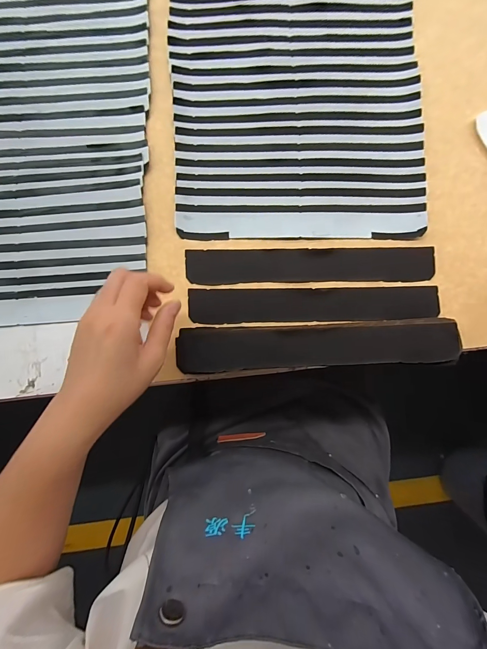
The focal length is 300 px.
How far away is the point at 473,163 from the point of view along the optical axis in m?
0.329

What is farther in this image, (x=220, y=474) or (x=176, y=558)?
(x=220, y=474)

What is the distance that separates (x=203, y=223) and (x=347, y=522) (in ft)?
1.011

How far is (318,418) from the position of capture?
488 mm

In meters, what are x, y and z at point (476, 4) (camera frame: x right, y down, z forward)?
(0.251, -0.344, 0.327)

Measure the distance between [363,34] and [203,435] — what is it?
51.9 cm

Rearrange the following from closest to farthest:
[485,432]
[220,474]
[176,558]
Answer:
[176,558] → [220,474] → [485,432]

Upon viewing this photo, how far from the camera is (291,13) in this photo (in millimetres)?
327

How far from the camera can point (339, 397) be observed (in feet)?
1.655

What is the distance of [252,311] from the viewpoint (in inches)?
13.53

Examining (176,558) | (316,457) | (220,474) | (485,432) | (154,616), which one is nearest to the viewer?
(154,616)

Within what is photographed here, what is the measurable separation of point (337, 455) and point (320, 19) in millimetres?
551

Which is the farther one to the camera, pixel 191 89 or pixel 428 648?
pixel 191 89

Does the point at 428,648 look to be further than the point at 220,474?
No

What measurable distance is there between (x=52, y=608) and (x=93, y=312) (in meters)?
0.220

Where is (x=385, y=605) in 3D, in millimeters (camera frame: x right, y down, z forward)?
(91, 179, 194)

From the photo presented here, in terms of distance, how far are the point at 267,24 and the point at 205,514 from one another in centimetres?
48.6

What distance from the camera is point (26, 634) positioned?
0.191 meters

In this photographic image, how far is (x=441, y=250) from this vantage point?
12.67 inches

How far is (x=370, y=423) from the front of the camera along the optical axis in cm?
51.9

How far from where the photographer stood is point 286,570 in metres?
0.208

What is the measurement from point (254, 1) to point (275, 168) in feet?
0.594

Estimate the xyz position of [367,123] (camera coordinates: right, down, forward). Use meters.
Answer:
(0.134, -0.217, 0.328)
